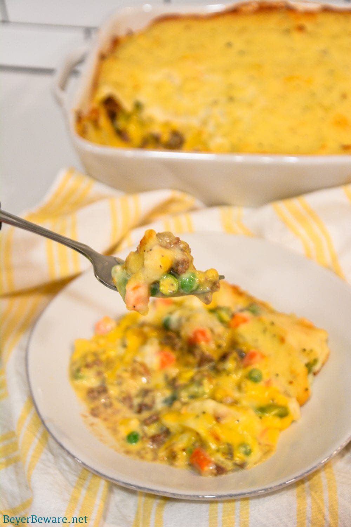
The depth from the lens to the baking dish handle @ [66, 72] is 0.920 meters.
